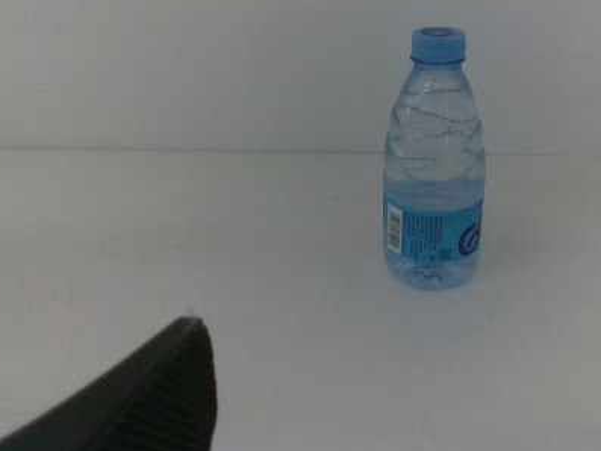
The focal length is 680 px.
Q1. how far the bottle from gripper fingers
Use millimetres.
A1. 294 mm

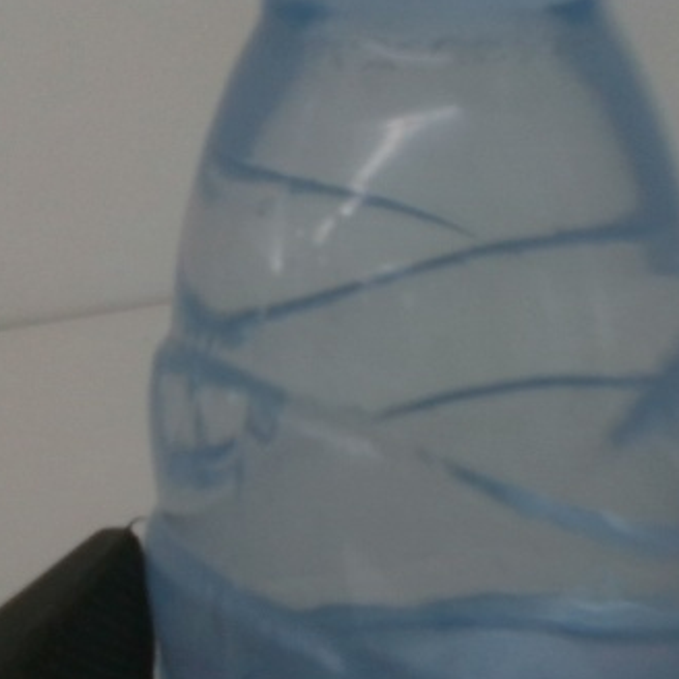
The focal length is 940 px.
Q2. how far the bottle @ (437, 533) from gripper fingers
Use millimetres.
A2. 116 mm

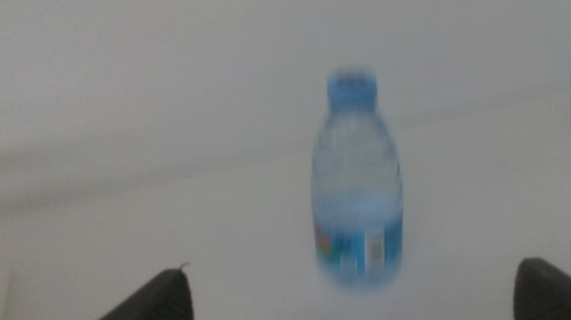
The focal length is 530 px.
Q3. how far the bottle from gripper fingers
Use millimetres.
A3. 242 mm

